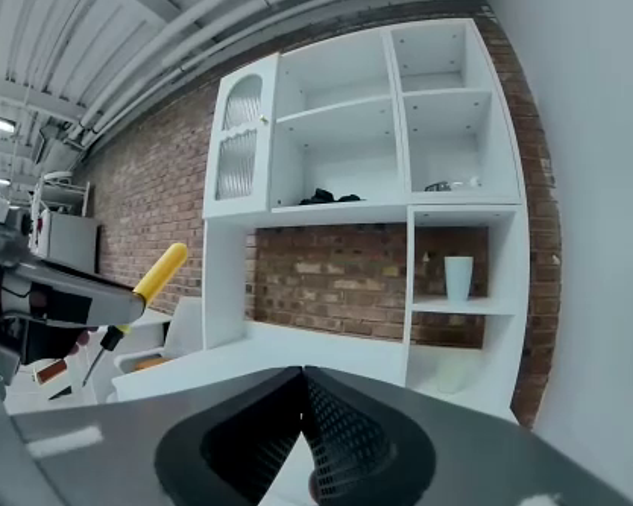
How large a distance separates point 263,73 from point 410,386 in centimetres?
117.7

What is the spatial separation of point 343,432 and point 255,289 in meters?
1.083

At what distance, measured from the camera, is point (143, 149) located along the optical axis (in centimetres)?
165.9

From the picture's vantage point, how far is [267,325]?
966mm

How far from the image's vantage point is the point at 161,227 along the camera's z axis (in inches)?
57.15

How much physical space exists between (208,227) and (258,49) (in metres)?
1.336

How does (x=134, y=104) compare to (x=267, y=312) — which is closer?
(x=267, y=312)

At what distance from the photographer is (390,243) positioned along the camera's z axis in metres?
0.876

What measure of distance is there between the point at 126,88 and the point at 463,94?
2.564m

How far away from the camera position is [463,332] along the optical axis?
75.4 cm

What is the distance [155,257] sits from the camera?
146.7 centimetres

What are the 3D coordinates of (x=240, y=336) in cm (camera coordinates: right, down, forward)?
(-34.9, 38.5, 98.7)

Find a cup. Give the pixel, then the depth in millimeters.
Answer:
(459, 278), 576 millimeters

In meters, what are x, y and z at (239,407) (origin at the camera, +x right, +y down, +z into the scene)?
(-0.025, 0.052, 0.065)

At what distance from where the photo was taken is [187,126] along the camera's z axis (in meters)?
1.420

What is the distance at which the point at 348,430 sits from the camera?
70mm

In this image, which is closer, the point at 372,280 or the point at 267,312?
the point at 372,280

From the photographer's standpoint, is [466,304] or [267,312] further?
[267,312]
